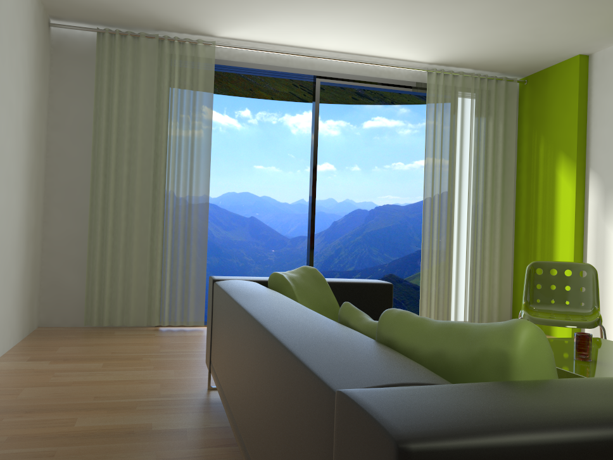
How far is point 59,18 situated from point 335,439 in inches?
193

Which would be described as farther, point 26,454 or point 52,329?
point 52,329

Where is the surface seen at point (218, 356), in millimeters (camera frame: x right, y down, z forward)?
(-396, 570, 2536)

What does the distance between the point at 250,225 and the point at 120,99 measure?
22.1 feet

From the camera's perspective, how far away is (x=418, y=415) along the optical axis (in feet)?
2.44

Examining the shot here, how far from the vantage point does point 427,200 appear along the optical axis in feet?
18.5

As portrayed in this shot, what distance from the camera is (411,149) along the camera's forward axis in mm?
11612

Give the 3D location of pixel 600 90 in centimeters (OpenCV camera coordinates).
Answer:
(264, -125, 504)

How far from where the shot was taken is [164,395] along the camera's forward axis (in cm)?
295

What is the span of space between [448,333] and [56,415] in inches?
82.9

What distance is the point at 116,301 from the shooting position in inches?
191

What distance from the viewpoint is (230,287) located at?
251cm

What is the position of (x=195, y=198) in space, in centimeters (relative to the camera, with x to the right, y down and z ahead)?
(-99, -28, 502)

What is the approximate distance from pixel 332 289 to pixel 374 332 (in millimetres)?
1516

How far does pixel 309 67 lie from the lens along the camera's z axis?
544 cm

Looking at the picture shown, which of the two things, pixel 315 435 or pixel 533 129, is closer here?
pixel 315 435

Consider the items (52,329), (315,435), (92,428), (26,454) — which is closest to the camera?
(315,435)

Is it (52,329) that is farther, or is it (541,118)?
(541,118)

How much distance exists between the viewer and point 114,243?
4888 millimetres

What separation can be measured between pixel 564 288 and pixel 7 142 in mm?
3836

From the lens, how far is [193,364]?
3684 millimetres

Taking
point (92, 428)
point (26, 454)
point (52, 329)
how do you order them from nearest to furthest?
point (26, 454) < point (92, 428) < point (52, 329)

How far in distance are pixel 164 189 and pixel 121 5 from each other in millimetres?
1541
